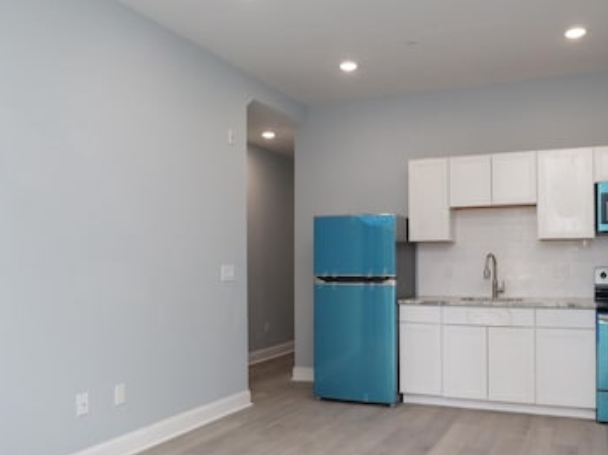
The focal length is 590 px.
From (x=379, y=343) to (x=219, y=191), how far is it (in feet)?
5.95

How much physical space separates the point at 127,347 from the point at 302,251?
8.67 ft

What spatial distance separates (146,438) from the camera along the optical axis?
3798 mm

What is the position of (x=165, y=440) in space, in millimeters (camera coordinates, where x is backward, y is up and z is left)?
(-3930, -1427, 919)

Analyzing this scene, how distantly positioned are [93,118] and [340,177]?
2857 millimetres

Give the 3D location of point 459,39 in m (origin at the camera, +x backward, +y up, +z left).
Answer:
(-4.27, 1.36, -1.13)

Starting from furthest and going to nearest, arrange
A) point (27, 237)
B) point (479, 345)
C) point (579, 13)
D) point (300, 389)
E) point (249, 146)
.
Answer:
point (249, 146) → point (300, 389) → point (479, 345) → point (579, 13) → point (27, 237)

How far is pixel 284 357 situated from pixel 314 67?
3919mm

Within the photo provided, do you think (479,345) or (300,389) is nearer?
(479,345)

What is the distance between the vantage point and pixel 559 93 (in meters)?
5.09

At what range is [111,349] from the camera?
3.59 m

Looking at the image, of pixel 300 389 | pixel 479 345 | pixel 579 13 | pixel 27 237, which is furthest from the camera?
pixel 300 389

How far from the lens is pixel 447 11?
150 inches

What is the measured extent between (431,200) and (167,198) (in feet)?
7.51

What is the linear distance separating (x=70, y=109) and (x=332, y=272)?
8.27 feet

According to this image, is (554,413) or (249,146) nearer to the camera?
(554,413)

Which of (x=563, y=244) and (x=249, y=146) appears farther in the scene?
(x=249, y=146)

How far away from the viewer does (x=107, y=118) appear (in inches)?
144

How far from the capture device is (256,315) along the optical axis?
23.9 ft

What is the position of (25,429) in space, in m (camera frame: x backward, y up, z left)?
(-3.06, -1.04, 1.42)

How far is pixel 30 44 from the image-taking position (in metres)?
3.23

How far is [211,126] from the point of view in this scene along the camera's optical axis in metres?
4.62

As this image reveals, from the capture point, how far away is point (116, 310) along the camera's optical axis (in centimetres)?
364
